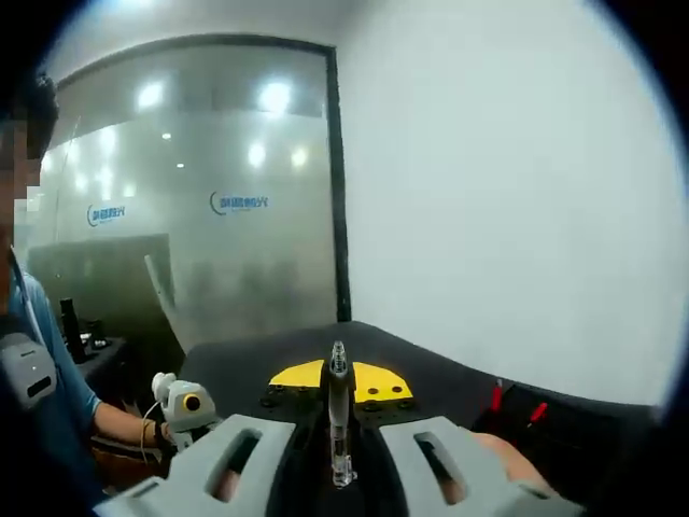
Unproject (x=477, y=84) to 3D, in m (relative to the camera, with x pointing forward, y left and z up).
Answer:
(0.365, -0.332, 0.424)

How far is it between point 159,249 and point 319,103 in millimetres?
999

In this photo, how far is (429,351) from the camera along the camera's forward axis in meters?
0.590

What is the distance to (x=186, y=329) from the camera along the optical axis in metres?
0.738

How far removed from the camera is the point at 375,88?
0.723 m

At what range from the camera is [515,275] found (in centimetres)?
37.4

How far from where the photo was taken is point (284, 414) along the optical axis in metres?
0.062

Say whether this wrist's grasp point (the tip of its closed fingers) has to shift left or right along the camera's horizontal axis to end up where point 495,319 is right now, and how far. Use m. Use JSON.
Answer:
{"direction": "right", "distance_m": 0.333}

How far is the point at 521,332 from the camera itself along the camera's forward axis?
1.154 ft

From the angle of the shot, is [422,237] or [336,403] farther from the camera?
[422,237]

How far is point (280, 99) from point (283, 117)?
0.115m

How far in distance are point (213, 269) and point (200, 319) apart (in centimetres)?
21.2

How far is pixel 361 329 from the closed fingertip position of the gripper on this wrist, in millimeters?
755

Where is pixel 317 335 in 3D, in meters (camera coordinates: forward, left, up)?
(0.799, 0.091, -0.286)

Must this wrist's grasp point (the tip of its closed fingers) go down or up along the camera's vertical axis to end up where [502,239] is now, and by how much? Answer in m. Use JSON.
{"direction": "up", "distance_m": 0.093}

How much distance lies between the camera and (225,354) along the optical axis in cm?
61.0

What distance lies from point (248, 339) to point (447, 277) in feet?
2.291

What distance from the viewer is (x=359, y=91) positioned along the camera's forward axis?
0.821 metres

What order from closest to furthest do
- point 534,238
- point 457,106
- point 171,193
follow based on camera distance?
point 534,238
point 457,106
point 171,193

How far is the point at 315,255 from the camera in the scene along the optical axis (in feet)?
3.236

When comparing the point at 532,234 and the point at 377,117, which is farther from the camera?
the point at 377,117

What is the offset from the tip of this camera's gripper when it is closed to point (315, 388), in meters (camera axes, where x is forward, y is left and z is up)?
(-0.049, 0.021, 0.004)

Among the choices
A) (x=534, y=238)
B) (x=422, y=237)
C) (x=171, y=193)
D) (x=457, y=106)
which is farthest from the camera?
(x=171, y=193)

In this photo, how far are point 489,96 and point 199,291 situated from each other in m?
1.116

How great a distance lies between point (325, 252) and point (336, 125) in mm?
627

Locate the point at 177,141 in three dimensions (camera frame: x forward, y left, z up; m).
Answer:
(0.684, 0.692, 0.486)

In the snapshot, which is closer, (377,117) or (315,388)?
(315,388)
